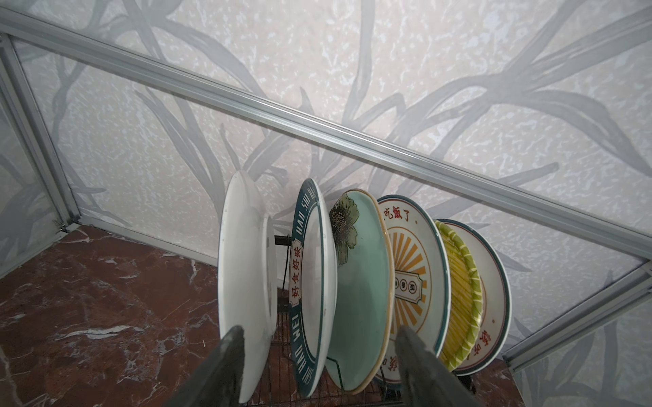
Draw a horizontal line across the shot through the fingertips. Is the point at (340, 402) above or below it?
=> below
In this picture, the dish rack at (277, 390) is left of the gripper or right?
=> left
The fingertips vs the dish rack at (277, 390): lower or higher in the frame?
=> higher
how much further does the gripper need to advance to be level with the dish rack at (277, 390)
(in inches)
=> 6.6
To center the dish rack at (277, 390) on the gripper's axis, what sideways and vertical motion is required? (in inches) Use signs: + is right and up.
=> -3.0, -14.9
